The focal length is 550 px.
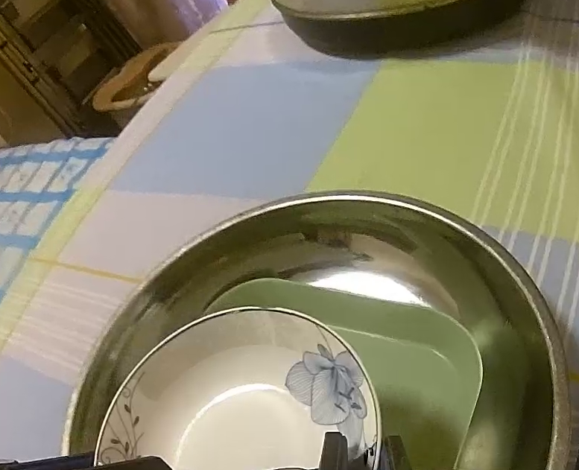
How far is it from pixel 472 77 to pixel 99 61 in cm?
208.6

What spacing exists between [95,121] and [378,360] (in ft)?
6.358

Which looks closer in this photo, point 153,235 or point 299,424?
point 299,424

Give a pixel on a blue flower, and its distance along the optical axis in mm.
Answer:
[328, 387], 163 mm

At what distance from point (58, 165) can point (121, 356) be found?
39.99 inches

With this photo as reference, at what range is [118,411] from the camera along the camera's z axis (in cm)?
17.6

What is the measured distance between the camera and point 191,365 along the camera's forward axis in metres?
0.184

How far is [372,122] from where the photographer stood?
1.159 feet

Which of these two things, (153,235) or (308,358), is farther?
(153,235)

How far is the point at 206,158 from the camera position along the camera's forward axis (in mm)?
393

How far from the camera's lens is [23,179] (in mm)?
1206

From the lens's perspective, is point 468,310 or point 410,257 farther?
point 410,257

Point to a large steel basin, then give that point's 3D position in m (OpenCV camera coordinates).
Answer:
[513,277], at (0.085, 0.015, 0.200)

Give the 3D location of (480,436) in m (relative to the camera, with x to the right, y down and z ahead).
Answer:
(0.068, 0.071, 0.181)

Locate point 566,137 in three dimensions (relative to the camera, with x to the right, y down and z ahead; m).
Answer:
(0.153, -0.059, 0.284)

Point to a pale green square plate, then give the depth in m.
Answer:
[423,359], 0.216 m

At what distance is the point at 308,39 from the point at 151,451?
35.8 cm

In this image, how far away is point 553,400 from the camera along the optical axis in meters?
0.165

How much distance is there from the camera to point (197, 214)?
1.160 ft

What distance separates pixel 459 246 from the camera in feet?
0.726
